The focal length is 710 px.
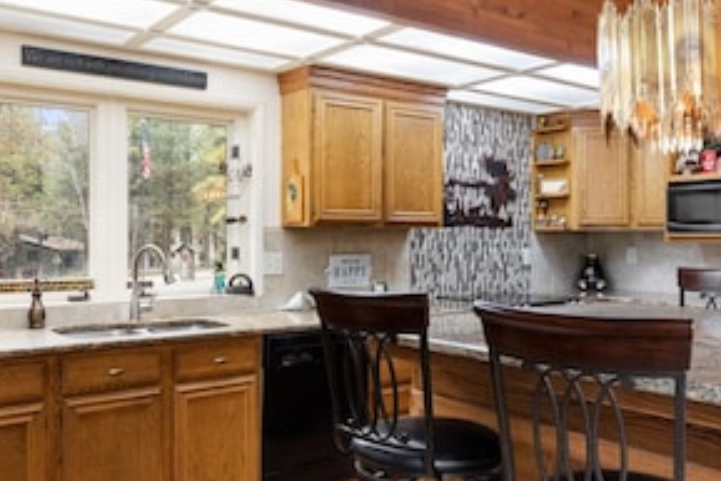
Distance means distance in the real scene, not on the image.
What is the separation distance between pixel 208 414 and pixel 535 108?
3251mm

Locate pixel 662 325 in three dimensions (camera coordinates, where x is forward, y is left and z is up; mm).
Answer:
(1256, -538, -151)

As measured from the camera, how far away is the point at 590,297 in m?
5.30

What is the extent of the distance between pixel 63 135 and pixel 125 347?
126cm

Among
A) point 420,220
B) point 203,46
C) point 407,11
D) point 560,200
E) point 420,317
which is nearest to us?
point 420,317

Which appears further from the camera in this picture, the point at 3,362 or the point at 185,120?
the point at 185,120

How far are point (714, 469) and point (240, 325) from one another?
2317 millimetres

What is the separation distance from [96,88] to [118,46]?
0.82 ft

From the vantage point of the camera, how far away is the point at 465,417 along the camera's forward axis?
246 centimetres

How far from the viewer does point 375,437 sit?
1.99 meters

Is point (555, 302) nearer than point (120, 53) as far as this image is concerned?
No

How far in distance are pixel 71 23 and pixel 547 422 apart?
8.49 ft

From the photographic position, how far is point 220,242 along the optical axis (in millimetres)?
4188

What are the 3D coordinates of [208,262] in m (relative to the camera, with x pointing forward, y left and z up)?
(4.13, 0.89, -0.13)

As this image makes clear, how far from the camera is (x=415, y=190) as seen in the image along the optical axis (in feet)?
14.3

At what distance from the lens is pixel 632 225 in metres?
5.08

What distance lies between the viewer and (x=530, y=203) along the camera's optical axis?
5.53m

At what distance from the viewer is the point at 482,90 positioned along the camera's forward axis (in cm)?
452

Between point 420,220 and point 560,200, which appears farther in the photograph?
point 560,200

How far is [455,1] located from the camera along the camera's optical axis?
9.46 feet

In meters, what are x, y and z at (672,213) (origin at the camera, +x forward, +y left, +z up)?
(4.77, -2.11, 0.18)

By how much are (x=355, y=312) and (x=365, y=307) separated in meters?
0.05

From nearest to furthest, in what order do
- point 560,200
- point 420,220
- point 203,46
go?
point 203,46
point 420,220
point 560,200
